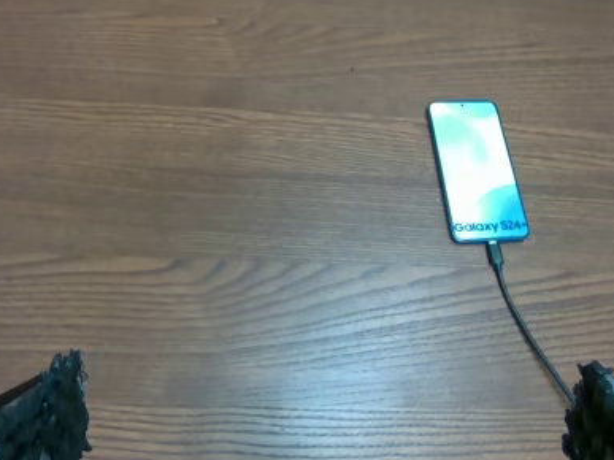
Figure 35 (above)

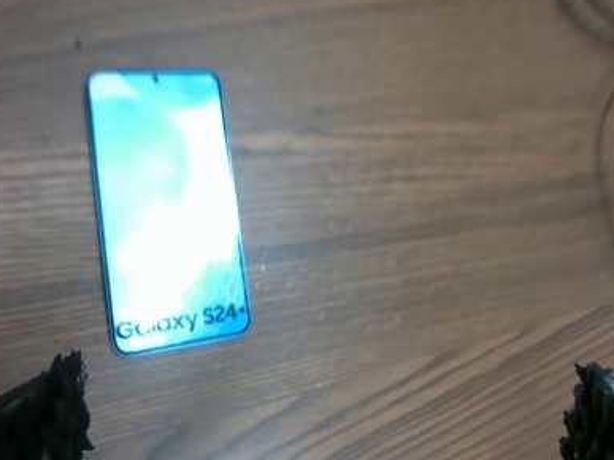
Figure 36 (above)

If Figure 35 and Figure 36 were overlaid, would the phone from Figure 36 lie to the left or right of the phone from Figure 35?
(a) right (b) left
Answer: (b) left
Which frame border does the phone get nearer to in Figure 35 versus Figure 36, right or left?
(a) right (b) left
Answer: (a) right
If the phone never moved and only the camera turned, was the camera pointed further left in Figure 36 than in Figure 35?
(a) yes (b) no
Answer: (b) no
